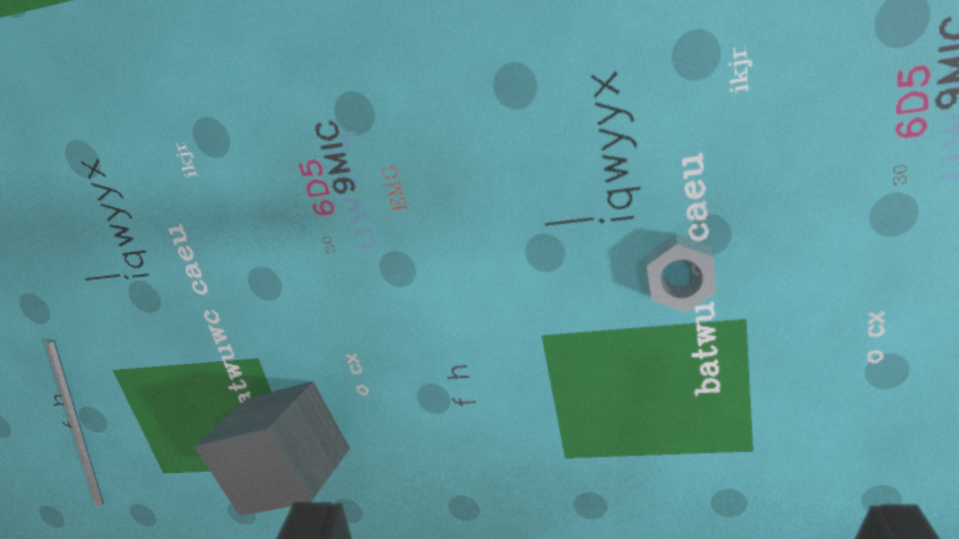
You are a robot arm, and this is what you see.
- axial distance tip to the nut at column 685, row 291: 10.4 centimeters
- the driver bit at column 74, row 421 offset from gripper (L/R): Left: 20.7 centimeters
- the block at column 274, row 450 distance from viewpoint: 22.1 centimeters
- the driver bit at column 74, row 421 forward offset from the fingertips along the gripper's pointing direction: 13.2 centimeters
- the block at column 274, row 450 sideways distance from gripper: Left: 10.1 centimeters
- point column 899, row 500 side-to-side offset relative to the gripper: Right: 11.3 centimeters
- required lateral move for point column 200, row 386: Left
